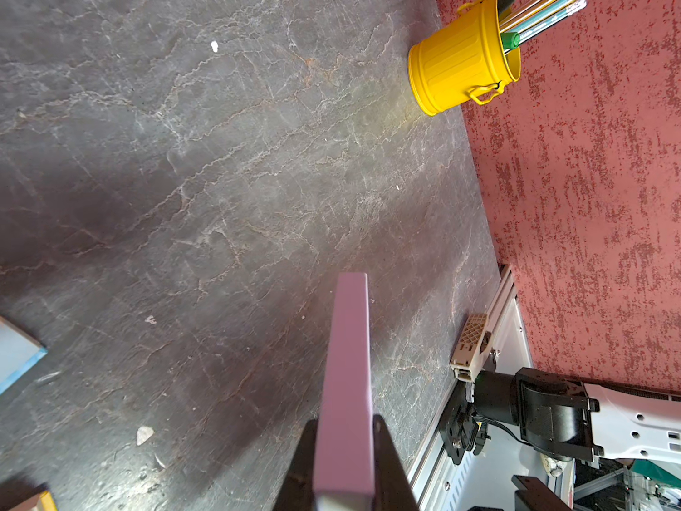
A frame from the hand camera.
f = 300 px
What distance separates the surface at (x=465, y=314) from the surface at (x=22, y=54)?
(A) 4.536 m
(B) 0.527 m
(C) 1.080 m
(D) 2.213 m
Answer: (B) 0.527 m
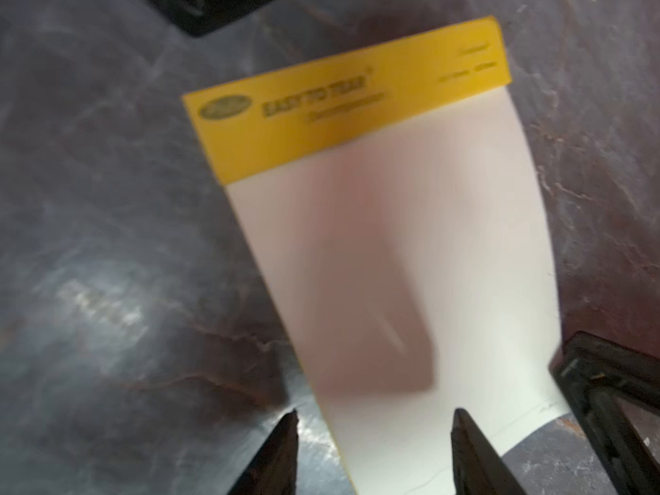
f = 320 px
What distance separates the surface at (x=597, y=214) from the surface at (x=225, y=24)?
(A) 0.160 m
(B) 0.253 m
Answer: (A) 0.160 m
